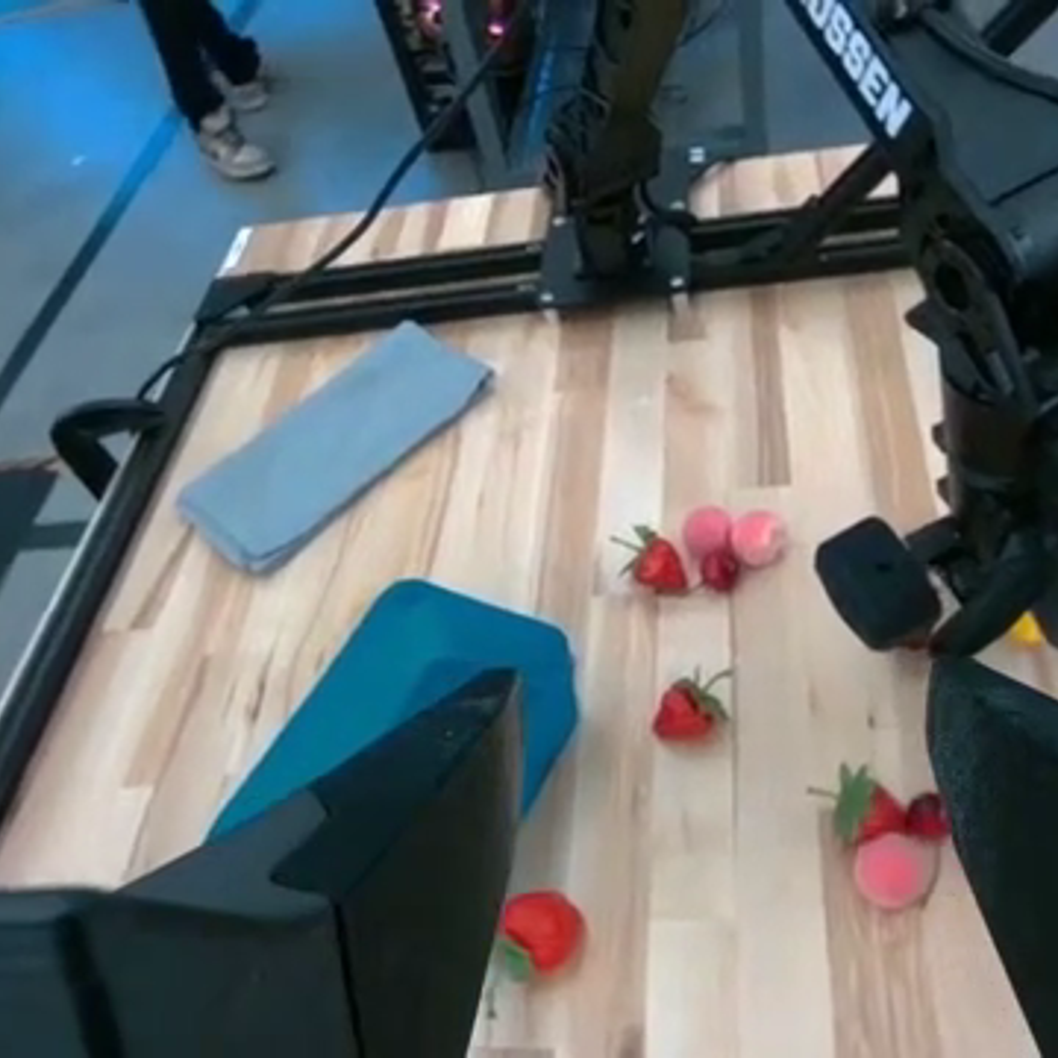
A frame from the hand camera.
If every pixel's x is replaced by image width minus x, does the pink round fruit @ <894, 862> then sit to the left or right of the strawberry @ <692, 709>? left
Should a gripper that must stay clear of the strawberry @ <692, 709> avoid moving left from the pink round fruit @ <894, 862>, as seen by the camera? yes
